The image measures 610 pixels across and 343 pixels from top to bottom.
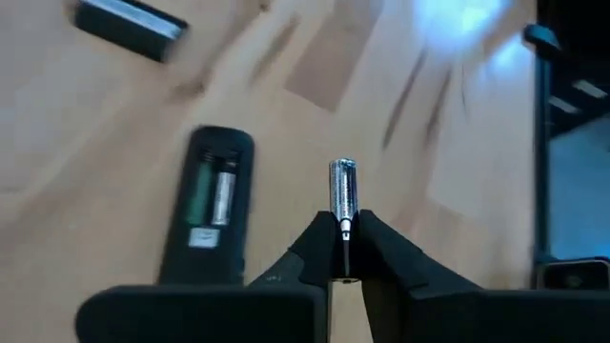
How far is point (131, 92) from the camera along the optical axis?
20.7 cm

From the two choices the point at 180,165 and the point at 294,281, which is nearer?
the point at 294,281

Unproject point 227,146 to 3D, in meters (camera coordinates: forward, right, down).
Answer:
(0.197, -0.051, -0.017)

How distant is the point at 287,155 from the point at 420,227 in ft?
0.369

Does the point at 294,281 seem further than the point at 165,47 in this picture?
No

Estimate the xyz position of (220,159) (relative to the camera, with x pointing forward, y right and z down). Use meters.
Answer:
(0.192, -0.054, -0.009)

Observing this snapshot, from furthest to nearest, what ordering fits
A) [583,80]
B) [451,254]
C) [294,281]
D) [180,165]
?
1. [583,80]
2. [451,254]
3. [180,165]
4. [294,281]

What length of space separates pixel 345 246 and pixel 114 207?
148mm

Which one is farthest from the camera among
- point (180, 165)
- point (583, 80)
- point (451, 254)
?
point (583, 80)

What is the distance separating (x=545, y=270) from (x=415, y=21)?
269 millimetres

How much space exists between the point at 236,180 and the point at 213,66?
0.333 ft

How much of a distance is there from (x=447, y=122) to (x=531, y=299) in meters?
0.277

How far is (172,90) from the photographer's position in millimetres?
216

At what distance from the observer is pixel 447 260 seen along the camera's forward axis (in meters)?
0.224

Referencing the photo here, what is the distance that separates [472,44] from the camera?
34.9 cm

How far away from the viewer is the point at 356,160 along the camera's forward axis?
0.237m

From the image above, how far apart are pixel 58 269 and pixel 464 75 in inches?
14.47

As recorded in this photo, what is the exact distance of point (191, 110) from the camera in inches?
8.43

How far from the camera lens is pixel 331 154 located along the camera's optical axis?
9.15 inches

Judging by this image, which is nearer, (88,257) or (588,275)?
(88,257)

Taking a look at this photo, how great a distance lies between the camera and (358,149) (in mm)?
242

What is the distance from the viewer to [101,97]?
199 mm

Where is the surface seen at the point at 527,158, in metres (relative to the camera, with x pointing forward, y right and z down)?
(0.296, 0.213, -0.014)
